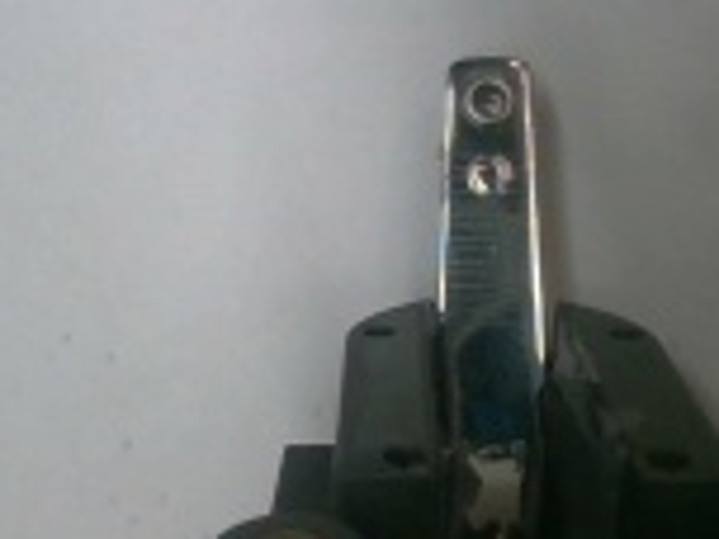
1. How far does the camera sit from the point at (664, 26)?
That's 0.118 metres.
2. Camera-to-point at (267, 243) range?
0.117 metres from the camera.
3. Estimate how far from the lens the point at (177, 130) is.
It's roughly 0.119 metres from the lens.
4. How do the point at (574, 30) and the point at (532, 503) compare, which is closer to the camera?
I'd say the point at (532, 503).
